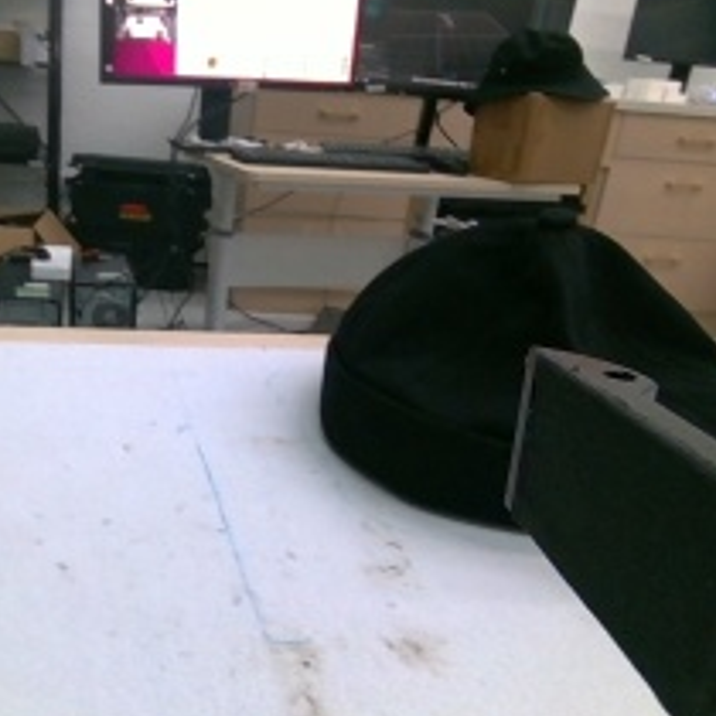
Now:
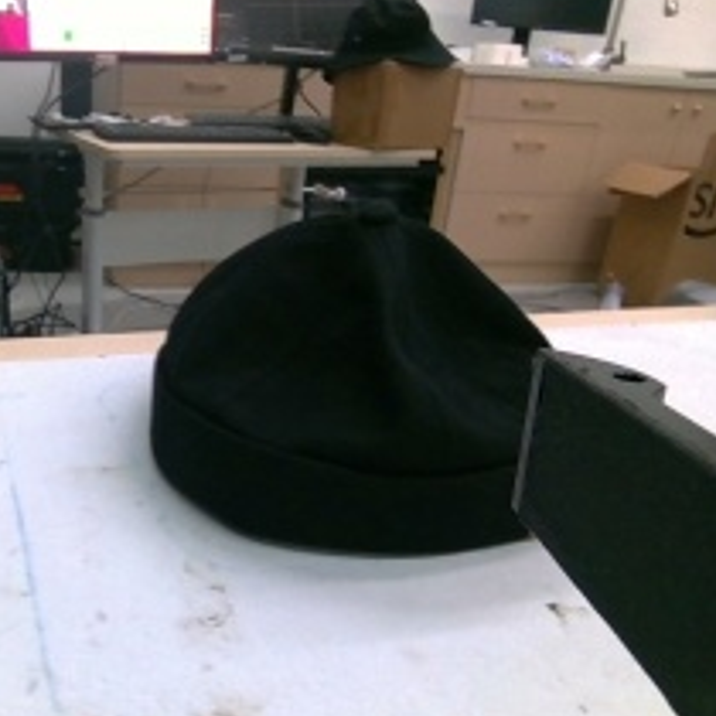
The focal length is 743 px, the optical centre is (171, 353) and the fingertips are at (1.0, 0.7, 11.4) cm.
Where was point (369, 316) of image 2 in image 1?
[547, 313]
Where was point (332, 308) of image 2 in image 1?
[508, 305]
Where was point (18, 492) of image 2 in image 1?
[203, 451]
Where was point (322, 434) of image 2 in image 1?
[498, 415]
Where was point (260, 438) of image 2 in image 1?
[438, 415]
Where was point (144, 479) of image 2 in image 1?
[317, 451]
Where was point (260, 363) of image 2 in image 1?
[435, 351]
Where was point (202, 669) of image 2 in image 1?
[387, 606]
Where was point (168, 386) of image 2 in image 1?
[346, 367]
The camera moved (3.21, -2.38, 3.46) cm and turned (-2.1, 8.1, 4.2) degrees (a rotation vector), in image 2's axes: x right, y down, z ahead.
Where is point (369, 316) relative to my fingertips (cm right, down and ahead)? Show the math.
Same point in image 1: (547, 313)
Lens distortion: small
Without the rotation = (547, 313) rotated by (2.1, -8.1, -4.2) degrees = (420, 266)
Parallax in x = 420 - 369 = 51 px
Pixels from centre = 420 - 171 = 249 px
Depth = (focal length · move right - pixels from centre · move ahead) / parallax = (743 · 3.21 - 249 · 3.46) / 51 = (2385.03 - 861.54) / 51 = 1523.49 / 51 = 29.9 cm
Right of the camera = (x - centre x) · depth / focal length = (369 - 171) · 29.9 / 743 = 8.0 cm
Down from the camera = (y - centre y) · depth / focal length = (316 - 353) · 29.9 / 743 = -1.5 cm
Offset = (right, down, depth) - fingertips = (8.0, -1.5, 29.9) - (1.0, 0.7, 11.4) = (7.0, -2.2, 18.5) cm
If I closed now, would that point be between the fingertips? no
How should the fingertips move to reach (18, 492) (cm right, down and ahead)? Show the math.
Same point in image 1: (203, 451)
Lens distortion: small
Without the rotation = (203, 451) rotated by (2.1, -8.1, -4.2) degrees = (104, 425)
Parallax in x = 104 - 18 = 86 px
Pixels from centre = 104 - 171 = -67 px
Depth = (focal length · move right - pixels from centre · move ahead) / parallax = (743 · 3.21 - (-67) · 3.46) / 86 = (2385.03 - (-231.82)) / 86 = 2616.85 / 86 = 30.4 cm
Right of the camera = (x - centre x) · depth / focal length = (18 - 171) · 30.4 / 743 = -6.3 cm
Down from the camera = (y - centre y) · depth / focal length = (492 - 353) · 30.4 / 743 = 5.7 cm
Offset = (right, down, depth) - fingertips = (-6.3, 5.7, 30.4) - (1.0, 0.7, 11.4) = (-7.3, 5.0, 19.0) cm
If I closed now, would that point be between the fingertips? no
